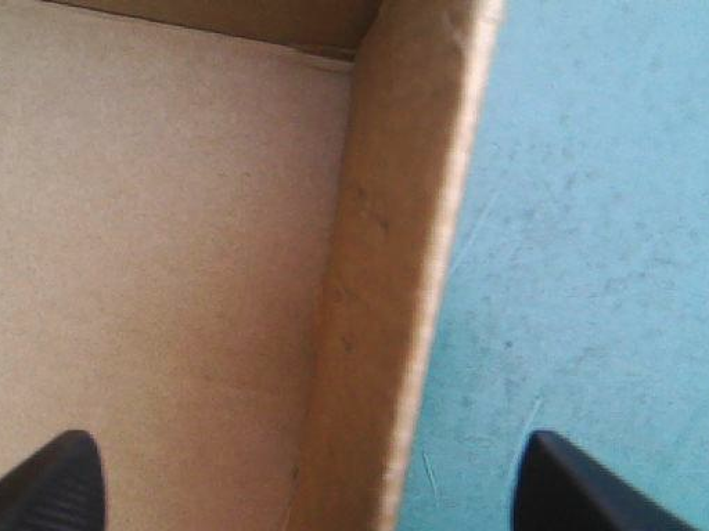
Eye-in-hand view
Relative to where the hand is now, is the box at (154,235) left or right?
left
In the wrist image, what vertical offset does the box have from the end effector's pointing axis, in inches? Spell it out.
up: one inch
Along the tool's pointing axis, how far past the tip is the box, in inches? Spell it out.
three inches
